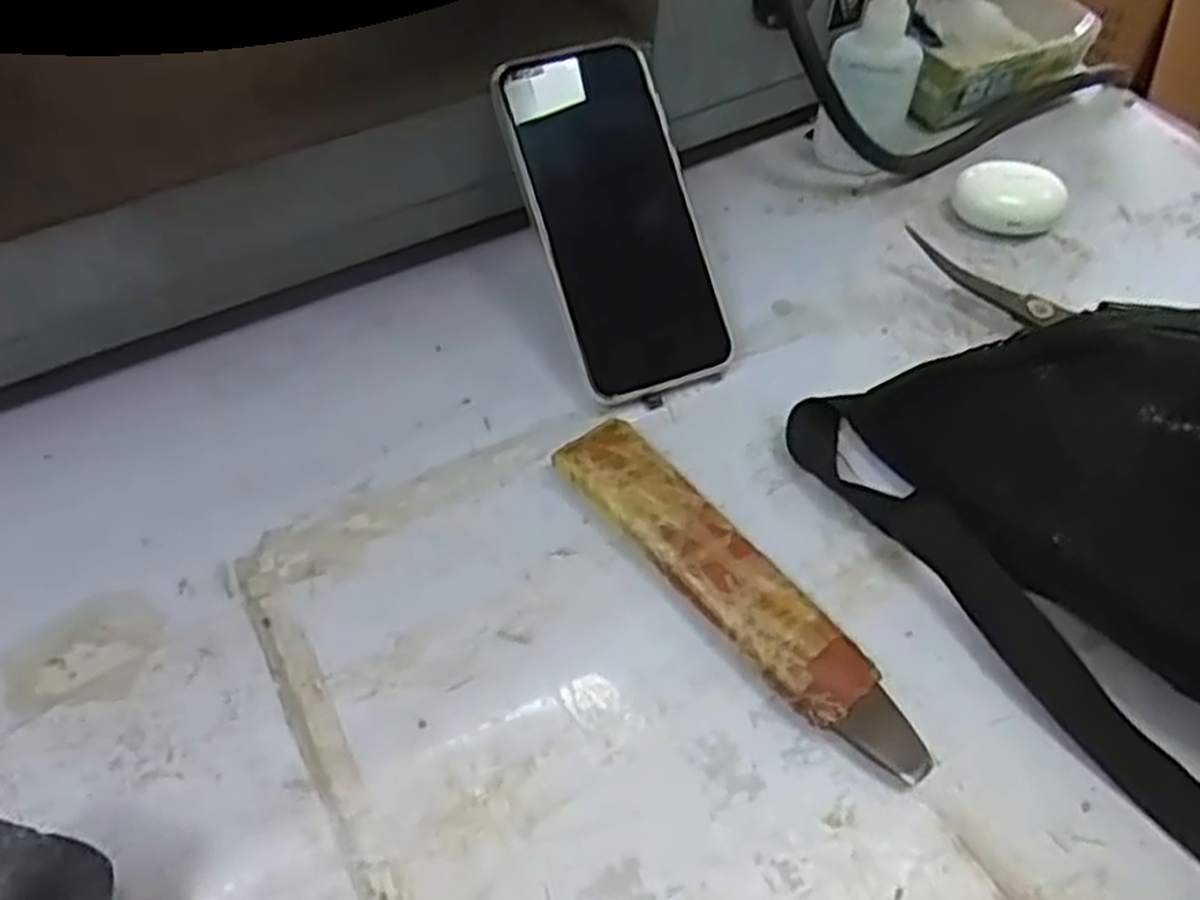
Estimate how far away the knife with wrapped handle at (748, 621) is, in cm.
36.8
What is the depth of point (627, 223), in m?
0.426
